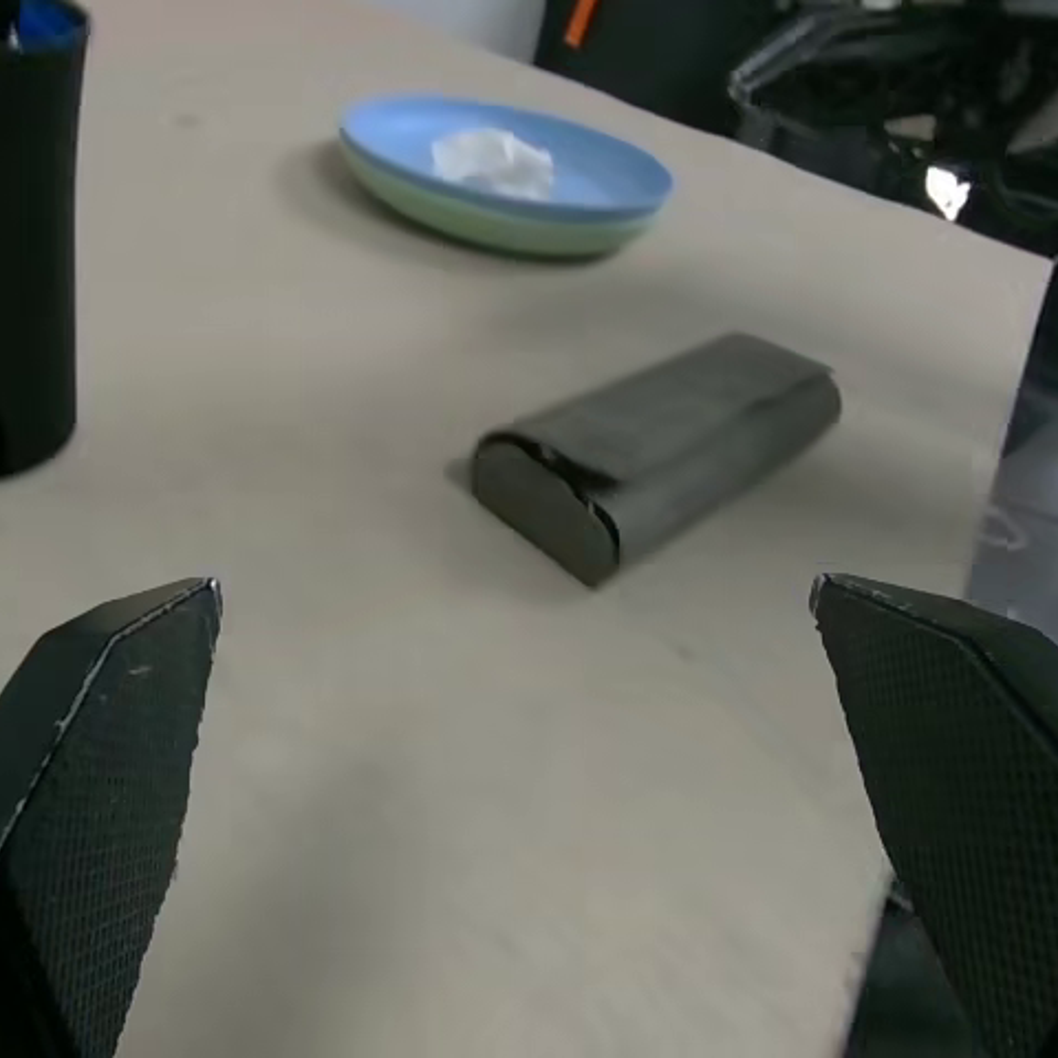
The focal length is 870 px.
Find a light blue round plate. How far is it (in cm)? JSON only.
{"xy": [605, 177], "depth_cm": 48.9}
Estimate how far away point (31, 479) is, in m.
0.224
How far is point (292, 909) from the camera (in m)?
0.154
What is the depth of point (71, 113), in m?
0.196
